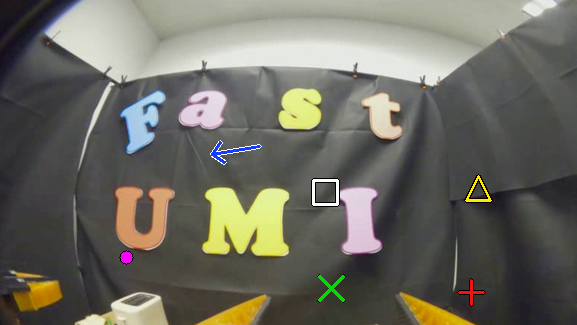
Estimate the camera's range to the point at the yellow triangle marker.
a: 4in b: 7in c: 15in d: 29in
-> d
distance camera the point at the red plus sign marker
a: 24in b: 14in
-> a
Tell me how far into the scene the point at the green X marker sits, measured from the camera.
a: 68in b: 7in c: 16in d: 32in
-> d
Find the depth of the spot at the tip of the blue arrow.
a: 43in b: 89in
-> a
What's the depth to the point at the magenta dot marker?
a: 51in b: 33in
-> b
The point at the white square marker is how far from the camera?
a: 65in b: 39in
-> b
